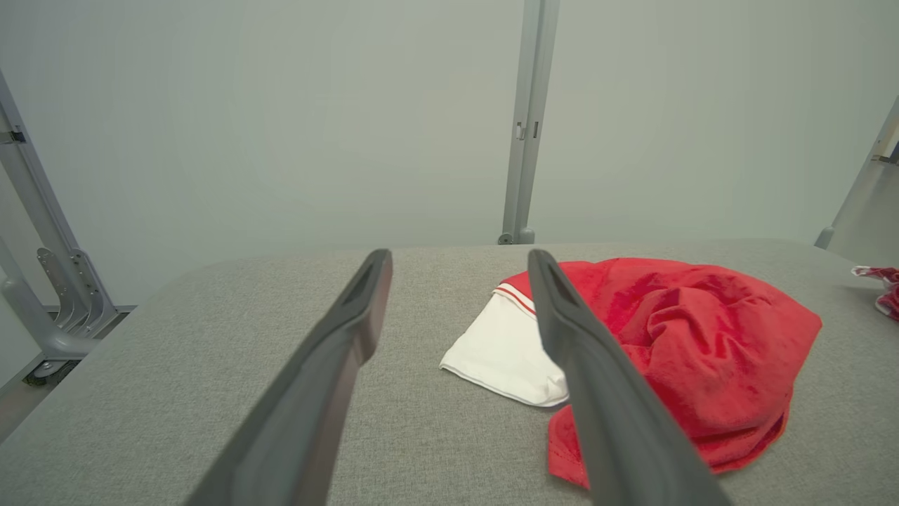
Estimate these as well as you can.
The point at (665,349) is 5.4 cm above the table.
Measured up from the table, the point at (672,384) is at 4.3 cm.
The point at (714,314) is 5.1 cm above the table.
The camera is 24.1 cm above the table.
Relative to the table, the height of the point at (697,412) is 2.9 cm.
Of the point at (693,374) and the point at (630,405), the point at (693,374) is lower.
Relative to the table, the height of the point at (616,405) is 18.5 cm.
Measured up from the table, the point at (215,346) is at 0.0 cm.
